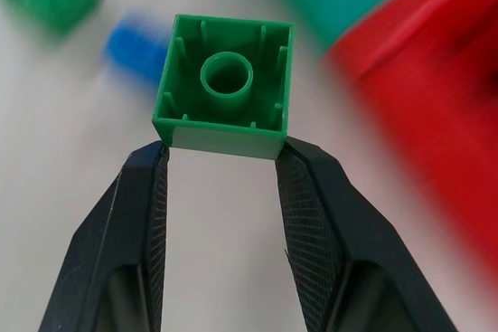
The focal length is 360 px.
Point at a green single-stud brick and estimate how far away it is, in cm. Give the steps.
Position in the image: (207, 89)
Edges: (217, 152), (229, 19)
Span in the image = sqrt((229 - 217)**2 + (152 - 19)**2) = 134 px
Actual span ~ 3.5 cm
Distance = focal length * actual span / span in the image = 360 * 3.5 / 134 = 9.4 cm
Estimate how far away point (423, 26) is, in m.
0.125
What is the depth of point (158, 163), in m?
0.081
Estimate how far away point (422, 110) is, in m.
0.120
